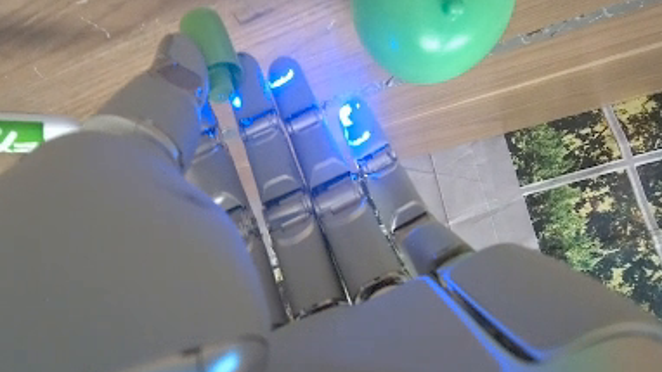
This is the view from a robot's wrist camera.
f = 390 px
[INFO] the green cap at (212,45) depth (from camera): 12.9 centimeters
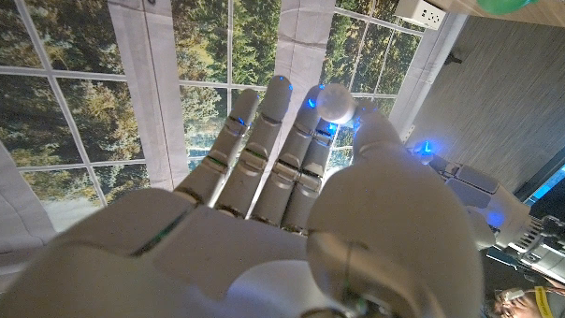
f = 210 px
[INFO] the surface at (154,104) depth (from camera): 50.7 centimeters
